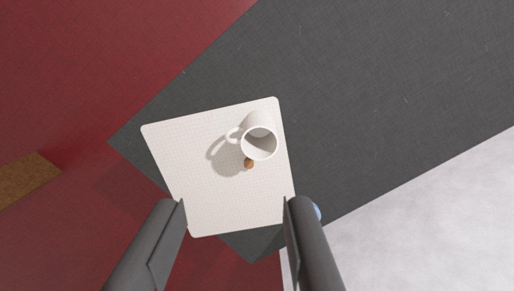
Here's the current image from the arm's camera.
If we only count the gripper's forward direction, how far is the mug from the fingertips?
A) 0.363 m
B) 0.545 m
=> A) 0.363 m
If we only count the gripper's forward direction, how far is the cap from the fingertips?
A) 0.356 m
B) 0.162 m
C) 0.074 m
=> A) 0.356 m
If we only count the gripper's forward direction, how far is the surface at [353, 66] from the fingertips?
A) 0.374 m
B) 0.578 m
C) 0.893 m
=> A) 0.374 m
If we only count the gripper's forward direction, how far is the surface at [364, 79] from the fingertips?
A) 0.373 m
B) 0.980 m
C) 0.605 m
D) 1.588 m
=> A) 0.373 m
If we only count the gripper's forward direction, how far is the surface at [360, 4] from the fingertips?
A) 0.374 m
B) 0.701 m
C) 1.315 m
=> A) 0.374 m
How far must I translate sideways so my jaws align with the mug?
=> Right: 0.015 m.
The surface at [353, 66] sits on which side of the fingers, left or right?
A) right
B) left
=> A) right
